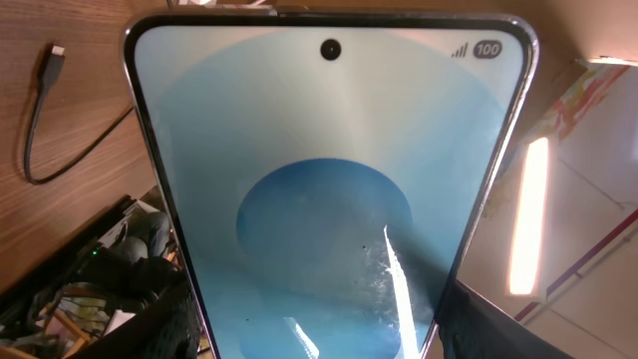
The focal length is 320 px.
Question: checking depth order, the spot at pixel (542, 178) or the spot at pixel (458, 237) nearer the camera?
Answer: The spot at pixel (458, 237).

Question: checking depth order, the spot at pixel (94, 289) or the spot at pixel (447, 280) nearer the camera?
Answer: The spot at pixel (447, 280).

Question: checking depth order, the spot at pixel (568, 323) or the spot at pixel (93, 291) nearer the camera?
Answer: The spot at pixel (93, 291).

